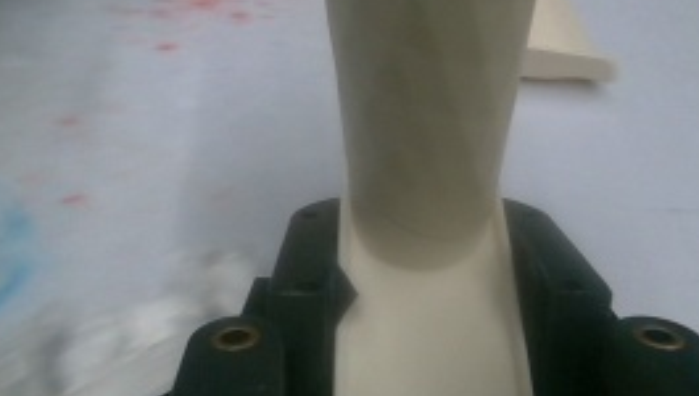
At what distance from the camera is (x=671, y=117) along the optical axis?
244mm

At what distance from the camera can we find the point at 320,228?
3.92 inches

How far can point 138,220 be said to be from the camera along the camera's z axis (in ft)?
0.542

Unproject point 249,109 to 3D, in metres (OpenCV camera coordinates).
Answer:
(-0.034, -0.030, 0.197)

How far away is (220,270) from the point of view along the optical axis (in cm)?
16.1

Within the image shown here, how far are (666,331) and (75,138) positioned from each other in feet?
0.546

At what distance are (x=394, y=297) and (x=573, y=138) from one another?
161mm

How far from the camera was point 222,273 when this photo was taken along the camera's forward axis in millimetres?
161

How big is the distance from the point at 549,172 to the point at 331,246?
0.140 metres

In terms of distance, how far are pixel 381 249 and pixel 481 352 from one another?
0.024 m

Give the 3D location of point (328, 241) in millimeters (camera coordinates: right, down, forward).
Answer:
(-3, 7, 95)

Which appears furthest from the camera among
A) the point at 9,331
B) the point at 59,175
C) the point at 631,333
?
the point at 59,175

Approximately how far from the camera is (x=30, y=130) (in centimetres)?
17.6

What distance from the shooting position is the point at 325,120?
0.662 feet

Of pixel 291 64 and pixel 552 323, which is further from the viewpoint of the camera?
pixel 291 64

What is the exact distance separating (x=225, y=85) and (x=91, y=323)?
0.093 m

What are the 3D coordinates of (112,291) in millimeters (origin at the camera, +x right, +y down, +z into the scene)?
(-63, 25, 152)

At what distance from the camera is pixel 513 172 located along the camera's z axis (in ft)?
0.675

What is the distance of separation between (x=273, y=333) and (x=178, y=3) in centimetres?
18.0

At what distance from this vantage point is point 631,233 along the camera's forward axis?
0.659ft

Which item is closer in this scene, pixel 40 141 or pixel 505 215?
pixel 505 215

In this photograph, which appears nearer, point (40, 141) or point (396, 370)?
point (396, 370)

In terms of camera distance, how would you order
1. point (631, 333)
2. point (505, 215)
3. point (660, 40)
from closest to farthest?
point (631, 333)
point (505, 215)
point (660, 40)
